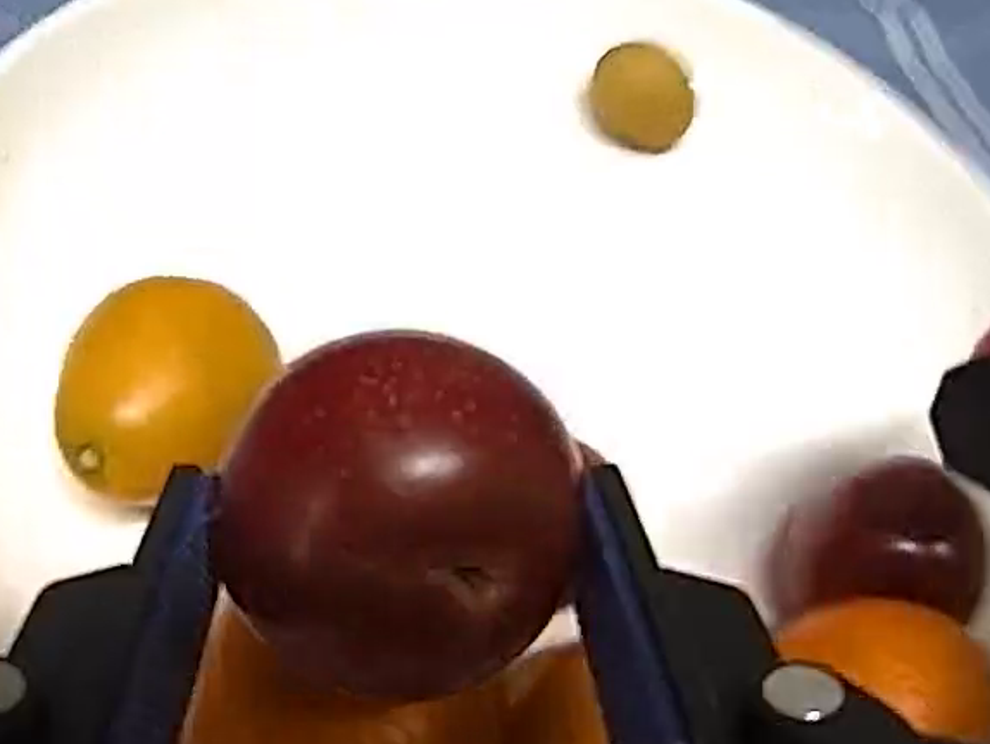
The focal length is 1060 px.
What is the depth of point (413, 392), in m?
0.106
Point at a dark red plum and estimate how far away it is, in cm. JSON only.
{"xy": [395, 506], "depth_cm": 9.8}
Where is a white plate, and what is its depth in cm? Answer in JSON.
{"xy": [392, 123], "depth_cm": 24.8}
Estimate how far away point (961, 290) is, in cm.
22.4
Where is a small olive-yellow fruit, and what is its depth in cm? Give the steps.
Position in the image: (642, 97)
Edge pixels: (582, 98), (694, 98)
Size in pixels = 694 − 582 = 112 px
Physical size ≈ 2.7 cm
Distance = focal length × physical size / size in pixels = 1060 × 2.7 / 112 = 25.6 cm
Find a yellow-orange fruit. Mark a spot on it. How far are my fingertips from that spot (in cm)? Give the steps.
Where the fingertips would meet: at (387, 494), depth ≈ 13.1 cm
Yellow-orange fruit: at (162, 382), depth ≈ 15.8 cm
Forward = object depth − fingertip depth = 15.8 − 13.1 = 2.7 cm
Right of the fingertips ≈ -3.4 cm
Down from the fingertips ≈ -1.0 cm
Total distance = √(forward² + right² + down²) = √(2.7² + (-3.4)² + (-1.0)²) = 4.5 cm
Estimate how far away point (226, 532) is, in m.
0.107
